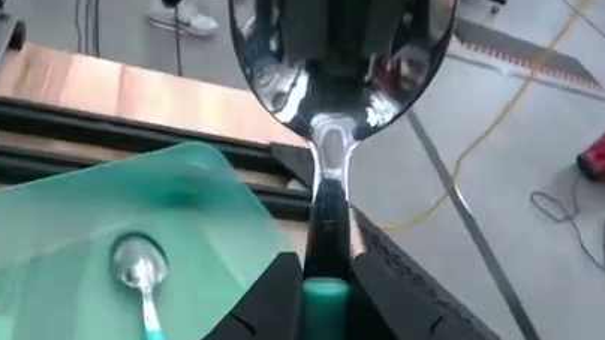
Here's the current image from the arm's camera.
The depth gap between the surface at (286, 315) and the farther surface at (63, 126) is thirty-one centimetres.
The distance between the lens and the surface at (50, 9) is one hundred ninety-eight centimetres.
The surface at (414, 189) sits two hundred nine centimetres from the camera.
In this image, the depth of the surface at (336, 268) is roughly ten centimetres.
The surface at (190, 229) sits thirty-seven centimetres from the camera.
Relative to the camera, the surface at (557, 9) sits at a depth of four hundred eighty-two centimetres.
